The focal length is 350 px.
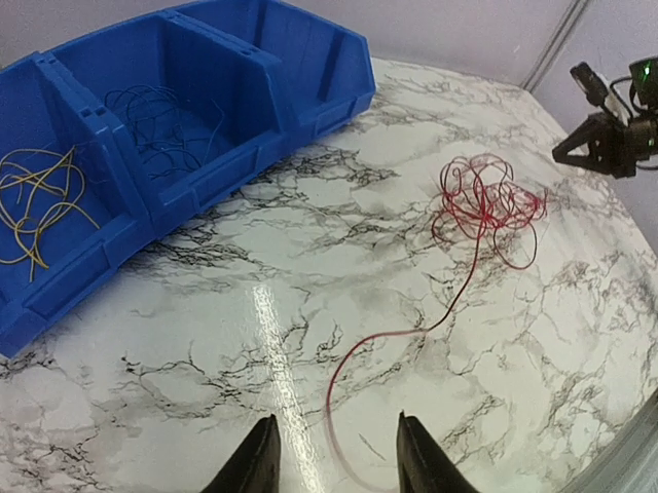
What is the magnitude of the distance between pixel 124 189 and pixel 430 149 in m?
0.375

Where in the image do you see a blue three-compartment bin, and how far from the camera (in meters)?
[308,62], 0.411 meters

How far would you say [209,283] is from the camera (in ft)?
0.877

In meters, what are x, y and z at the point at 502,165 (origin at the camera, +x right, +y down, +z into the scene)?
(0.253, -0.133, 0.474)

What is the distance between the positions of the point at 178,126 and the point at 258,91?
129mm

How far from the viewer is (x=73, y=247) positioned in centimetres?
24.4

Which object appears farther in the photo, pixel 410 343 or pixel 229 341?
pixel 410 343

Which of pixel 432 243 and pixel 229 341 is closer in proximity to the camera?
pixel 229 341

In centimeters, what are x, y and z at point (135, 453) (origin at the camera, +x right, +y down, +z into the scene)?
(-13.7, 13.7, 18.3)

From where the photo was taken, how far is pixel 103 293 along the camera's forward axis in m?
0.238

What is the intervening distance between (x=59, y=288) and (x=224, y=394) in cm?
13.8

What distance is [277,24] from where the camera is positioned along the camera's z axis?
1.305 ft

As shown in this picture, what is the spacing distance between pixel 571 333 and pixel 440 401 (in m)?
0.200

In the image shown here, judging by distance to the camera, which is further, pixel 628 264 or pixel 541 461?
pixel 628 264

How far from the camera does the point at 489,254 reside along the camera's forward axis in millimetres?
361

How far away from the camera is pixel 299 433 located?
221mm

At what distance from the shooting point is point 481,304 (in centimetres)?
32.1

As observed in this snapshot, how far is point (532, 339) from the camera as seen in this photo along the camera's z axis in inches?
12.26
